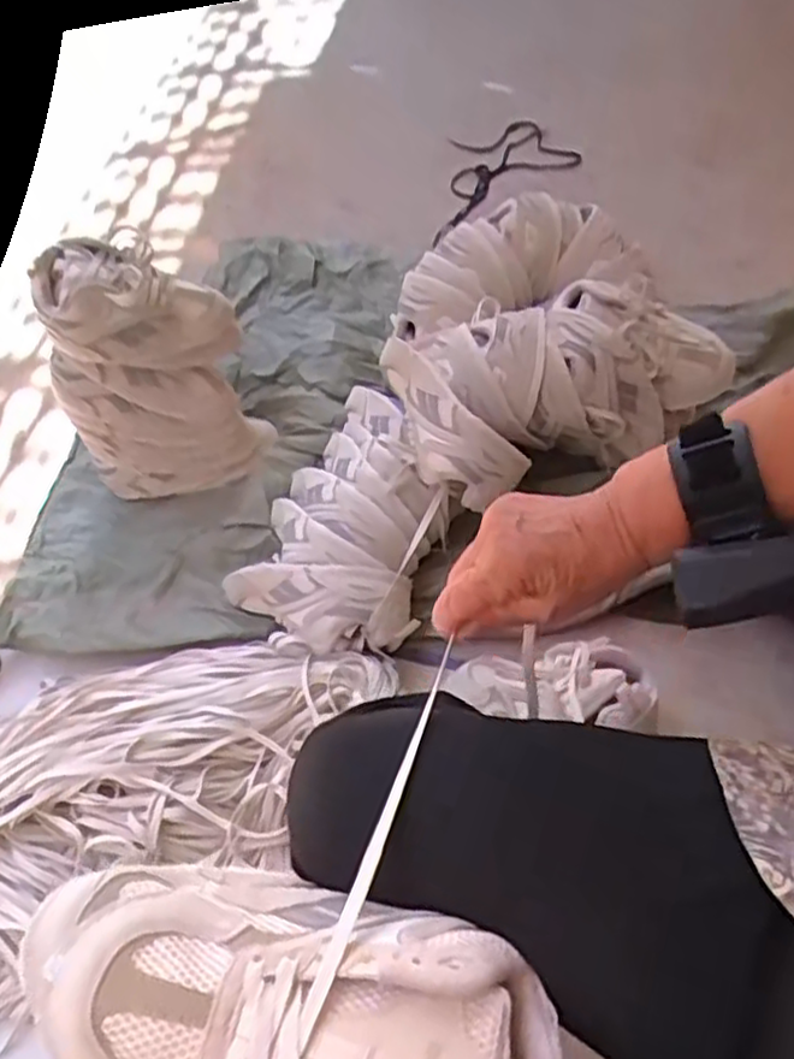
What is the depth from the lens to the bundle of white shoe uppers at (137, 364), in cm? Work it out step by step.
Opposite edges: (119, 231), (208, 489)
Real span across the view ≈ 34.1 cm
Span in pixels = √((208 - 119)² + (489 - 231)²) = 273 px
Focal length ≈ 820 px
Distance = focal length × real span / span in pixels = 820 × 34.1 / 273 = 102.4 cm
